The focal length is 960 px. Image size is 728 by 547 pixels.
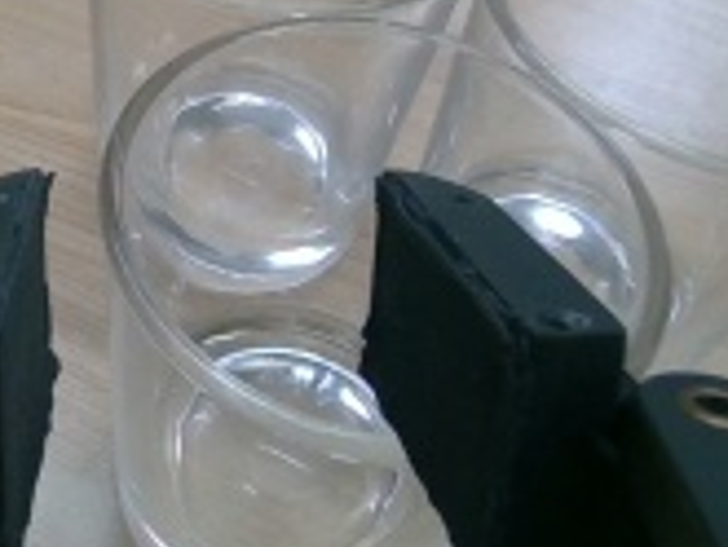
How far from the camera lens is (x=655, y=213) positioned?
0.143 m

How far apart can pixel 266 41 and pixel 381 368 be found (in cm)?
6.8

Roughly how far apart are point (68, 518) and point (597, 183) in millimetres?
110

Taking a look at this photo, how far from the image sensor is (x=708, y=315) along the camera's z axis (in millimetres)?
185

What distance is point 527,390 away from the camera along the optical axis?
7.8cm

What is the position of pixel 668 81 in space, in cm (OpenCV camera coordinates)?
(5.9, -3.9, 21.0)

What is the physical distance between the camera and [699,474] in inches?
2.74

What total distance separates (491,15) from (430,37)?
0.41 inches

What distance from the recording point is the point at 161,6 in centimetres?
15.4

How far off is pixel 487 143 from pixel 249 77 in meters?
0.040

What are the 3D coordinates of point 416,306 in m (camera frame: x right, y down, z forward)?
(0.004, 0.003, 0.094)

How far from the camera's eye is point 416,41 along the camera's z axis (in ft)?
0.531

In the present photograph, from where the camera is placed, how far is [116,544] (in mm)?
178

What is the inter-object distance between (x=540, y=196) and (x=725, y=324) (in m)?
0.056

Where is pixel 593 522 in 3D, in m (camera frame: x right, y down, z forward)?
(0.017, 0.019, 0.083)

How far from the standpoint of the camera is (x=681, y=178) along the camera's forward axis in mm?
150

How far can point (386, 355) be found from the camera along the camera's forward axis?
102 millimetres

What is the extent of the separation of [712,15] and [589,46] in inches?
0.87
